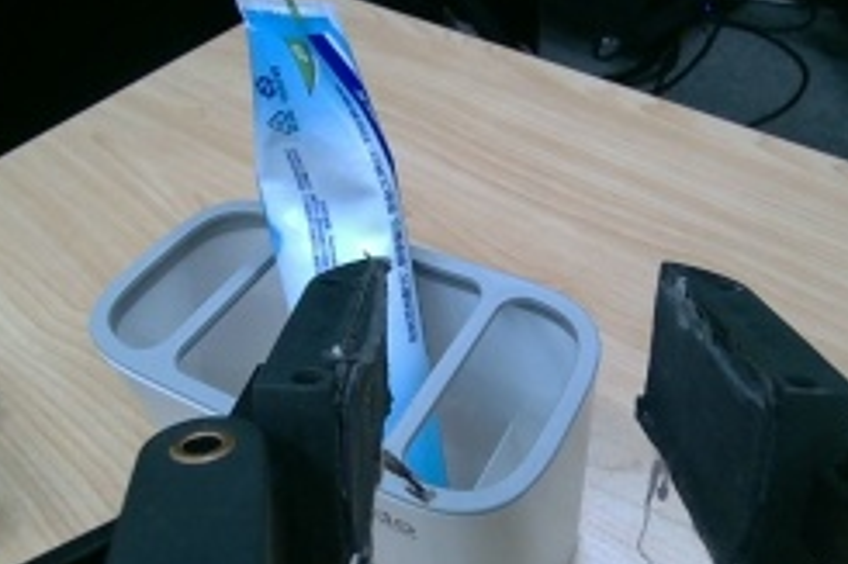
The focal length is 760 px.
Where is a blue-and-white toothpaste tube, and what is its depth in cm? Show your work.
Position in the image: (323, 164)
Edges: (268, 218), (397, 192)
Apparent size = √((397 - 268)² + (218 - 192)²) = 132 px
Real size ≈ 4.0 cm
Depth = focal length · real size / apparent size = 760 · 4.0 / 132 = 23.0 cm
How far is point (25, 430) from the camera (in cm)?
34.5
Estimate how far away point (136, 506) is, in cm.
6.1
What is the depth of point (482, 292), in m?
0.223
